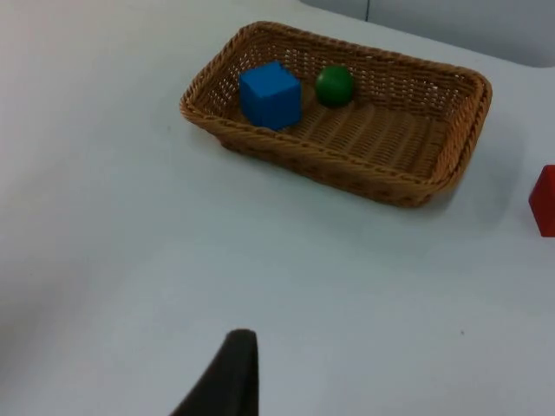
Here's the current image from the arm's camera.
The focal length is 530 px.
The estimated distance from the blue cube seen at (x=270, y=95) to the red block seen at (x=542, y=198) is 279 millimeters.
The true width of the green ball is 43 millimeters.
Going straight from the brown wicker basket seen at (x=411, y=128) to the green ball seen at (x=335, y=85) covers 97 millimeters.
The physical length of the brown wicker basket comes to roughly 291 millimeters.
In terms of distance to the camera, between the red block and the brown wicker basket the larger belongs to the brown wicker basket.
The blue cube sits 538 millimeters from the camera.
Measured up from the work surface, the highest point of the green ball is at 51 millimeters.
